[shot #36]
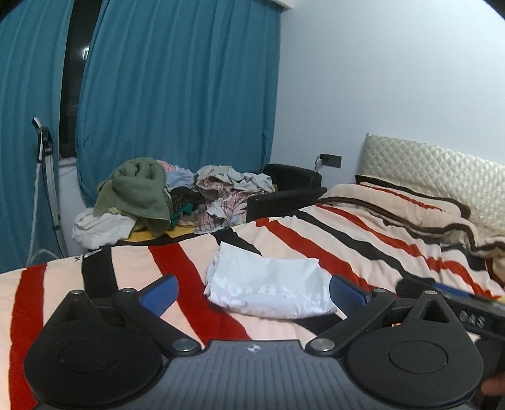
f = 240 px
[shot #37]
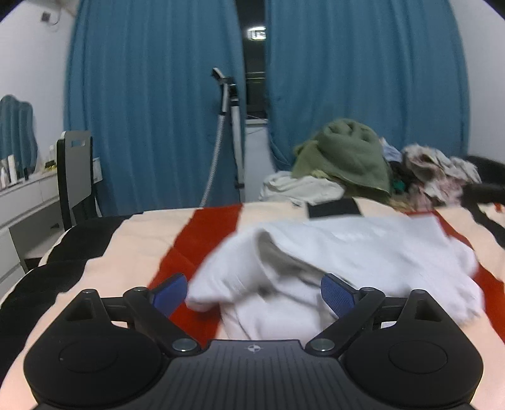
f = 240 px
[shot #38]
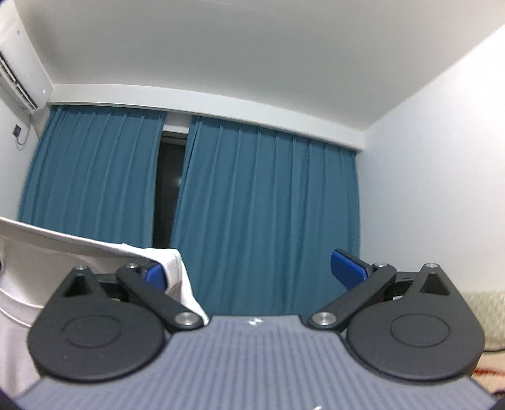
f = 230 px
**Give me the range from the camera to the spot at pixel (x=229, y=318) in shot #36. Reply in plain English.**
Roughly 45.2 centimeters.

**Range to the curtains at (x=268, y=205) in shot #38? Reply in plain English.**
It's roughly 191.5 centimeters from the lens.

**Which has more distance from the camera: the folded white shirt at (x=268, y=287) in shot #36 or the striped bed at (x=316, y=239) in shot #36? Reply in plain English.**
The striped bed, it's more distant.

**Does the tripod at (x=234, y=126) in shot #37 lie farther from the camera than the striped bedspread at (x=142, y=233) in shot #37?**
Yes.

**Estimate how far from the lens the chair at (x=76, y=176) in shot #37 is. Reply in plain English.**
87.9 centimeters.

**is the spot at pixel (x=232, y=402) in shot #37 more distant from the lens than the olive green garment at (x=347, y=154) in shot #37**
No.

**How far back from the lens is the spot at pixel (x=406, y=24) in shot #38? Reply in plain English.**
Its depth is about 88.0 centimeters.

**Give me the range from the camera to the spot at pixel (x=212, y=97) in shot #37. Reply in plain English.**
Maybe 123.9 centimeters.

